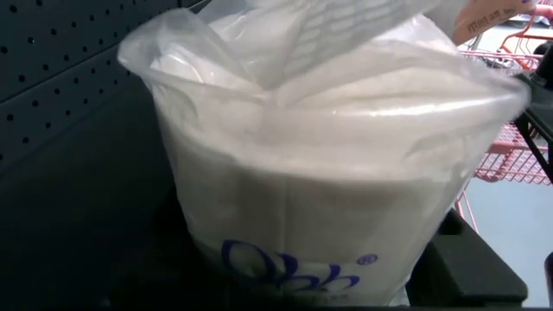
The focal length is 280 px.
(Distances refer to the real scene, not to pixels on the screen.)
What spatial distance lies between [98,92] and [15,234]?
7.17 inches

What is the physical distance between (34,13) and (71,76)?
60 millimetres

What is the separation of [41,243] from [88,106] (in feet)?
0.57

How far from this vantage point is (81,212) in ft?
0.74

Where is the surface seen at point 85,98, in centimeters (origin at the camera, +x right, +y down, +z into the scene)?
(-21.4, -7.0, 31.7)

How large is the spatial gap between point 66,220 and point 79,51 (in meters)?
0.19

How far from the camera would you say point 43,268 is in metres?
0.19

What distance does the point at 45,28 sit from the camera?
26.5 cm

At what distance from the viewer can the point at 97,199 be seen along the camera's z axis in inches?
9.31

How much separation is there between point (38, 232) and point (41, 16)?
0.20 meters

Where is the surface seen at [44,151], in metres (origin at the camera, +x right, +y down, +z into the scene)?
(-0.222, -0.009, 0.272)

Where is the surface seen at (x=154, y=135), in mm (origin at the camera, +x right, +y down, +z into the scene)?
(-127, -27, 296)

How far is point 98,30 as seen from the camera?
31.7 cm

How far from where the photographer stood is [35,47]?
259mm

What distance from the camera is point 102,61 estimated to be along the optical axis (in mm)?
329

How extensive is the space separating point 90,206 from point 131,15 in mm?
259

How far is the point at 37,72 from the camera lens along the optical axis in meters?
0.26

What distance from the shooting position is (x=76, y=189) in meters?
0.24
